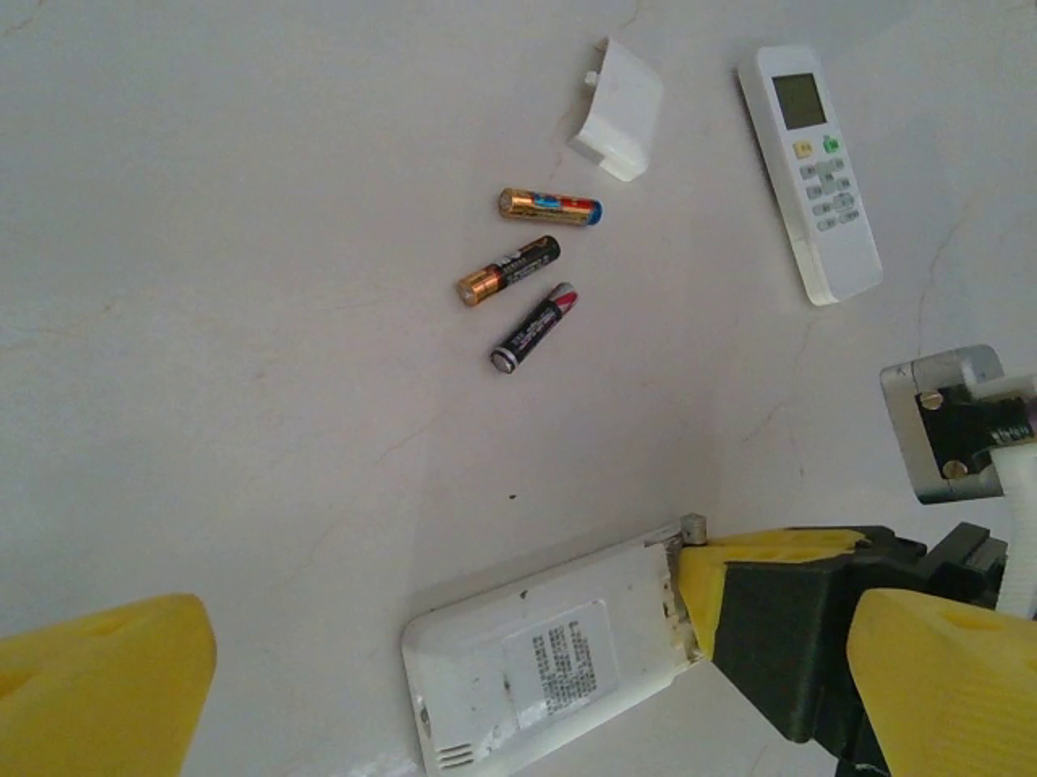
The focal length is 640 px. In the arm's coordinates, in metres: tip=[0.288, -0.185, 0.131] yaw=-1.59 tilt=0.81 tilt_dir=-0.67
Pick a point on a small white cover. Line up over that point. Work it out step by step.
Small white cover: at (621, 114)
Spot straight below the gripper: (323, 562)
Gap right in the image ≈ 0.108 m
Gap up in the image ≈ 0.172 m
Image right, in the arm's axes = (cos(yaw), sin(yaw)) = (cos(-1.59), sin(-1.59)) = (-0.019, -1.000)
Image up, in the arm's axes = (-sin(yaw), cos(yaw)) = (1.000, -0.019)
Move = gap right × image right + gap up × image up = 0.108 × (-0.019, -1.000) + 0.172 × (1.000, -0.019) = (0.170, -0.111) m
Goal = tip + move = (0.288, -0.185) + (0.170, -0.111) = (0.458, -0.296) m
Distance to move = √(0.170² + (-0.111)²) = 0.203 m
Already lined up (within 0.02 m)? 0.203 ≥ 0.02, so no
